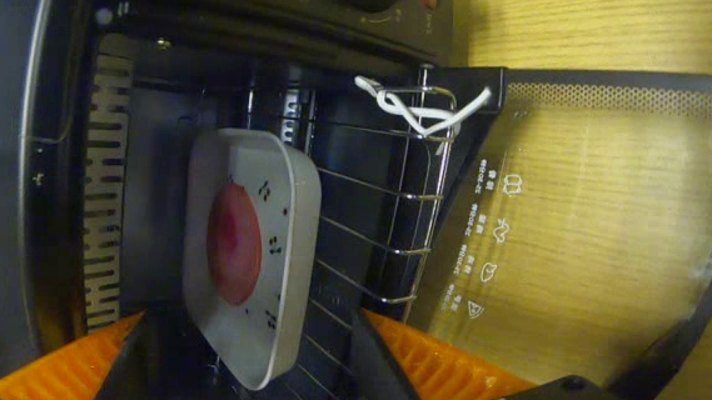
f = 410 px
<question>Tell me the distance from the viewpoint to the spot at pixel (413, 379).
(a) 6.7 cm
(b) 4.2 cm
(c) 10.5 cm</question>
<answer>c</answer>
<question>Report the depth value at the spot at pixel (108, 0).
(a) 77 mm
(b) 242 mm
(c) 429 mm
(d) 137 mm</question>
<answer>a</answer>
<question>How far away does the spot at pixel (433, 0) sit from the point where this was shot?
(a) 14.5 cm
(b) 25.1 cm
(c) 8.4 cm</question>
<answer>a</answer>
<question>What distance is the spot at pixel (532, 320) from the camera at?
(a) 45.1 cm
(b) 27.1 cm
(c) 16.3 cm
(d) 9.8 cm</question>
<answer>c</answer>
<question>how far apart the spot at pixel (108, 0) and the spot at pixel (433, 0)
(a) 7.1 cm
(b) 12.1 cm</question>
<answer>b</answer>
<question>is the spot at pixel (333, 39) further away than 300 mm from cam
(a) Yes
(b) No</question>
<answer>b</answer>
